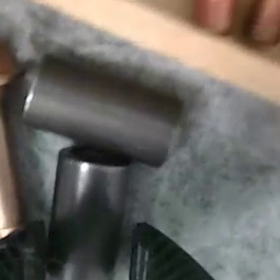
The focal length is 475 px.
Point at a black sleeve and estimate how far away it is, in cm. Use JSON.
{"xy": [88, 215], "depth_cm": 10.9}
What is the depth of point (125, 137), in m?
0.105
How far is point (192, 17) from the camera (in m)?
0.111
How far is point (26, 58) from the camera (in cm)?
11.6
